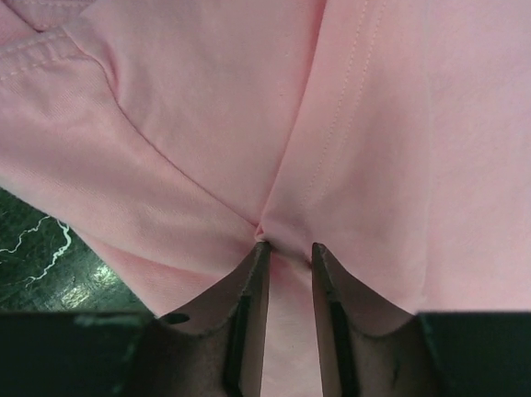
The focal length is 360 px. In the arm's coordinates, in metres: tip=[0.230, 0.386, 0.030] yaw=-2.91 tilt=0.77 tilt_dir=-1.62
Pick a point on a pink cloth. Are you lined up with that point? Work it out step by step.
Pink cloth: pixel (395, 123)
Spot straight below the gripper: (285, 248)
Offset right in the picture ~ 0.048 m
Offset up in the picture ~ 0.052 m
Picture right, in the arm's axes = (cos(yaw), sin(yaw)) = (cos(-2.91), sin(-2.91)) = (-0.973, -0.230)
Picture up, in the arm's axes = (-sin(yaw), cos(yaw)) = (0.230, -0.973)
Move = offset right * picture right + offset up * picture up = 0.048 * (-0.973, -0.230) + 0.052 * (0.230, -0.973) = (-0.035, -0.062) m
Target = tip + move = (0.230, 0.386) + (-0.035, -0.062) = (0.195, 0.324) m
Length of the move = sqrt((-0.035)**2 + (-0.062)**2) = 0.071 m
Lined up (within 0.02 m)? 0.071 >= 0.02, so no
